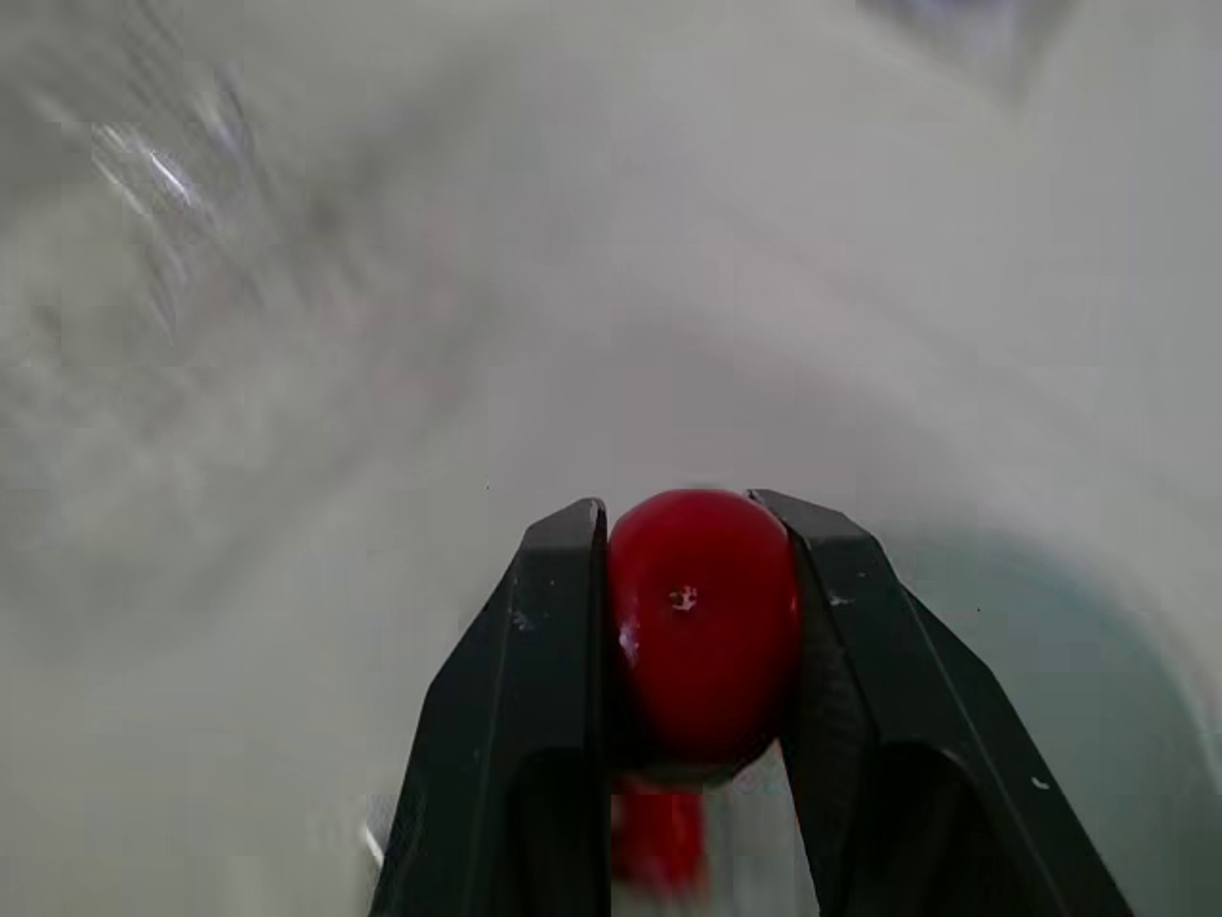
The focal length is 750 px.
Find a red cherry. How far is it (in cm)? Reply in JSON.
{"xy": [697, 558], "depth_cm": 7.5}
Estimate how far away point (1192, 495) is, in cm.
24.8
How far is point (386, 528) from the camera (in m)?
0.225
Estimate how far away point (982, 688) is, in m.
0.062
